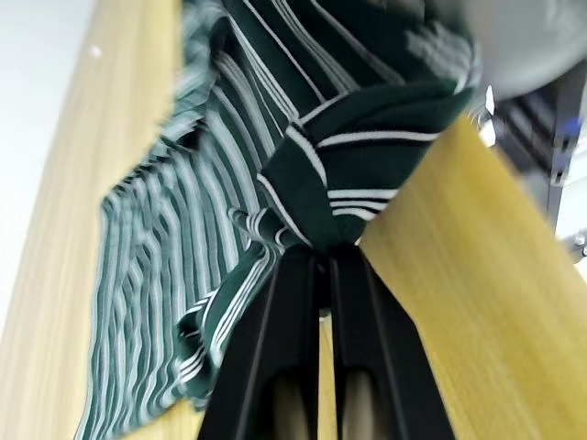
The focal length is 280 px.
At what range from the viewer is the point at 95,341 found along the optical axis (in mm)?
279

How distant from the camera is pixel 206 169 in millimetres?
231

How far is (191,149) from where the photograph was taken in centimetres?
25.2

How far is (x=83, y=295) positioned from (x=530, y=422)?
0.409m

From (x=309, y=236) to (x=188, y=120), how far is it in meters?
0.233

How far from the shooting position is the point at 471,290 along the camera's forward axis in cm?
10.4

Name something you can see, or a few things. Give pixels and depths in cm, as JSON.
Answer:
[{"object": "shirt", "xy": [340, 188], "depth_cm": 8.9}]

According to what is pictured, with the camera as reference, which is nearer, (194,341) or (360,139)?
(360,139)

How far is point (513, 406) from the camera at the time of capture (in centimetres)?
8.9

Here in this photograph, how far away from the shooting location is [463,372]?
99 mm

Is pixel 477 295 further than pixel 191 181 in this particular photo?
No

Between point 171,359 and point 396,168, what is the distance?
19.5cm

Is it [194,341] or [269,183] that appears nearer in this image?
[269,183]

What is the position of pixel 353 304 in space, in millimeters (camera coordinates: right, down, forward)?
(12, 16, 63)

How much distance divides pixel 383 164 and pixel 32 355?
1.737ft

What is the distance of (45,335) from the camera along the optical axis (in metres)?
0.369

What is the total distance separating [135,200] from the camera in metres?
0.295

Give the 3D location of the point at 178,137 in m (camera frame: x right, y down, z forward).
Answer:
(-0.117, -0.092, 0.264)
